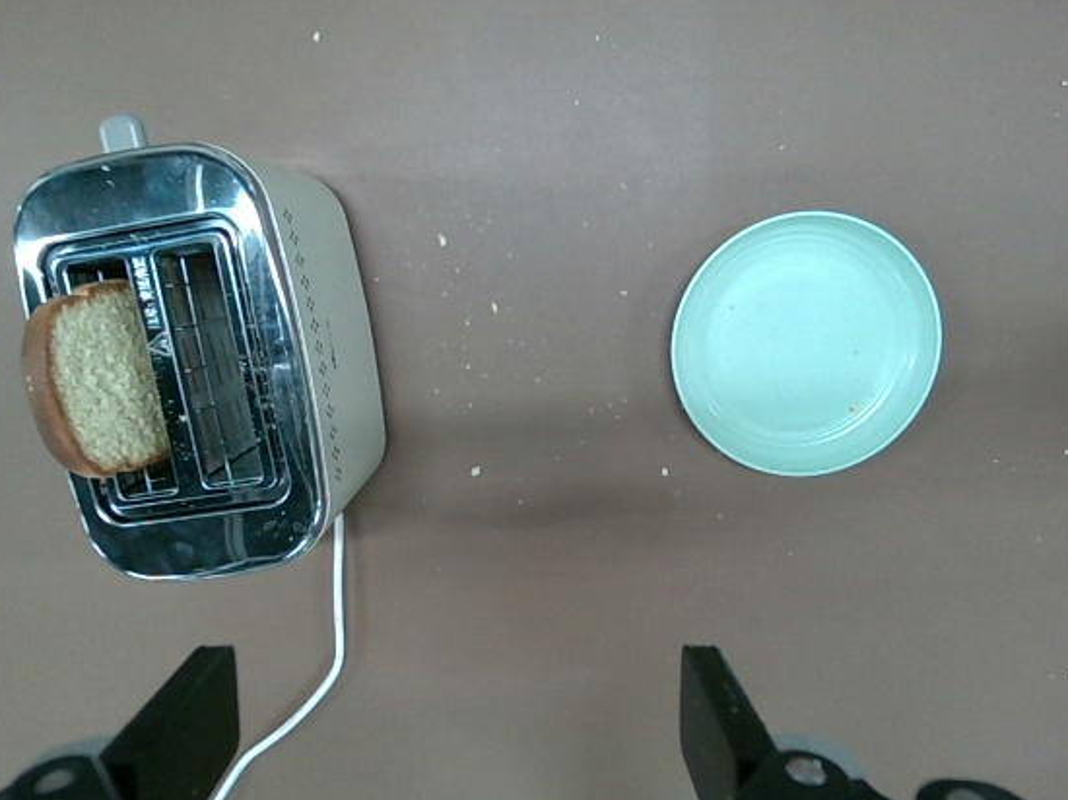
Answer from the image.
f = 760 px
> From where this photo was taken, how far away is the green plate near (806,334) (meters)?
about 0.572 meters
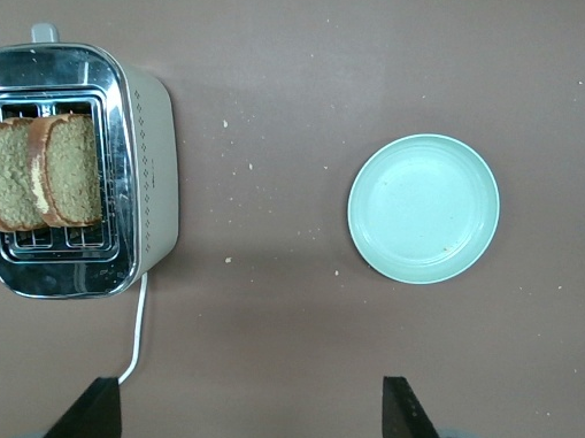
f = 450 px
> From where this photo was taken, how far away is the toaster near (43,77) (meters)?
about 0.411 meters
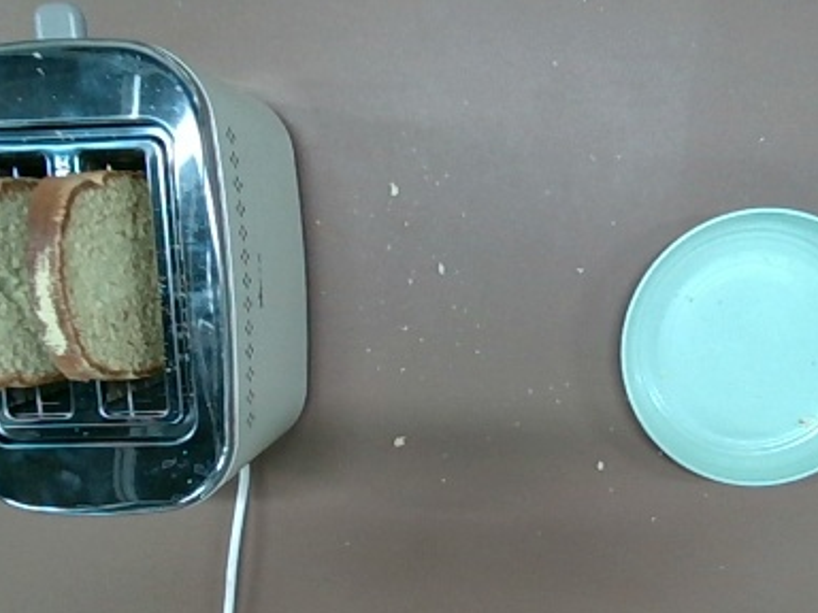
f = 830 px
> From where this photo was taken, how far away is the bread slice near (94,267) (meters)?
about 0.400 meters
